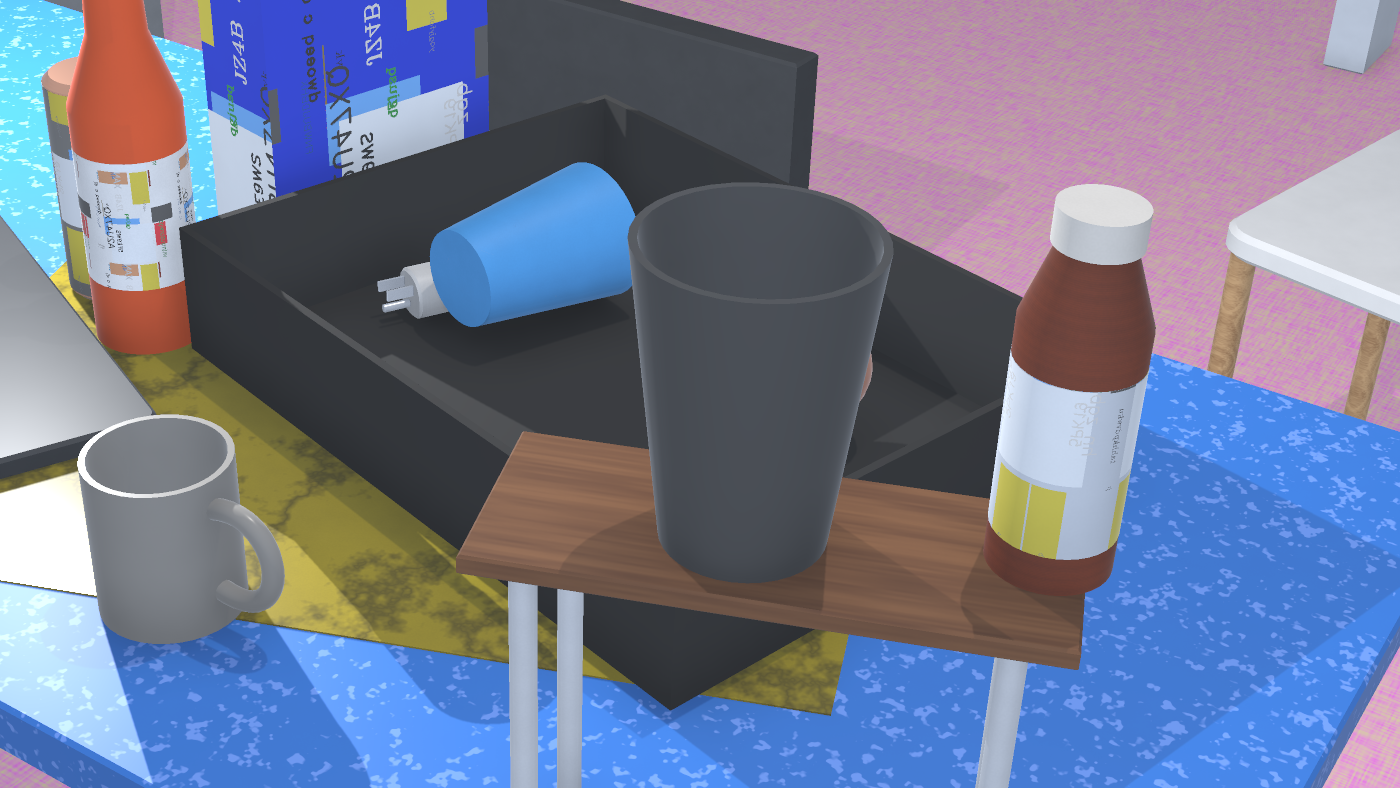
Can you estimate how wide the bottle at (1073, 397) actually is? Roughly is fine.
4 cm, roughly.

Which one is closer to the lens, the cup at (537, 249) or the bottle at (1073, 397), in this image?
The bottle is the nearer one.

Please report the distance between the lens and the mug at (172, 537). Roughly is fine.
About 86 cm.

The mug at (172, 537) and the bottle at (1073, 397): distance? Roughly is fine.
I'd say 42 cm.

